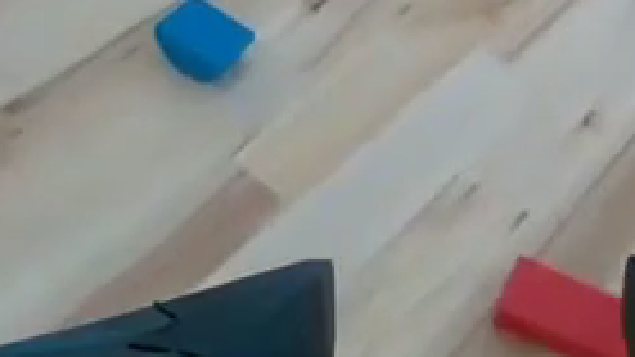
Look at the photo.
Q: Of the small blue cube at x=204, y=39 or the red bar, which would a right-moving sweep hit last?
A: the red bar
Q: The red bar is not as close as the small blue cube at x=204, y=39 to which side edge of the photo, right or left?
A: left
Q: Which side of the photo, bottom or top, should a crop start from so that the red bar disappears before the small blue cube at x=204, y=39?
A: bottom
